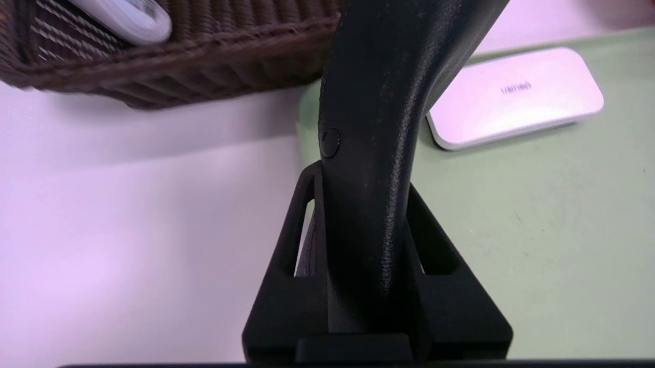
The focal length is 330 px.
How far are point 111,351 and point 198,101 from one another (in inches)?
8.33

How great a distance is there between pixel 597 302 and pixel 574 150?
116mm

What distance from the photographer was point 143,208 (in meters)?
0.275

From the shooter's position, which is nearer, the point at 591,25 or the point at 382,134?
the point at 382,134

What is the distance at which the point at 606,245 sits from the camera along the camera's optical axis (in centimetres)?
23.9

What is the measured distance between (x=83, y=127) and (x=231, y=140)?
5.72 inches

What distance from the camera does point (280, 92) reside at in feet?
0.984

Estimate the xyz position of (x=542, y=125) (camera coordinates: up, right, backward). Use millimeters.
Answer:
(46, 164, -248)

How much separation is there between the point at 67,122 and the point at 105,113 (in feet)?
0.121

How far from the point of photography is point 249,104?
0.980 ft

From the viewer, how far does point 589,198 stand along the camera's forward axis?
25.0cm

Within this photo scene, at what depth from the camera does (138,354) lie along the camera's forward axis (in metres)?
0.240

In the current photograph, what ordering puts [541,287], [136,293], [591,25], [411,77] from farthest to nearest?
[591,25], [136,293], [541,287], [411,77]

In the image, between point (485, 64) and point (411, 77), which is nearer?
point (411, 77)

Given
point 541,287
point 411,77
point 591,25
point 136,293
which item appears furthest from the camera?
point 591,25

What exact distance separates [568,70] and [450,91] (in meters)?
0.094

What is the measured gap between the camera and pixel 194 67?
0.203m

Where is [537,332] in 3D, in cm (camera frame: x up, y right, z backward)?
(-10.1, 14.5, -22.5)

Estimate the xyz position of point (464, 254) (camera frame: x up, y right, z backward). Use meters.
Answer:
(-0.051, 0.102, -0.244)

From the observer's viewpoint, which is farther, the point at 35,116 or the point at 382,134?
the point at 35,116

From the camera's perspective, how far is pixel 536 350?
0.727ft

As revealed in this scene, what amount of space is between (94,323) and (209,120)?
0.185m

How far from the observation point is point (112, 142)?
0.297 m
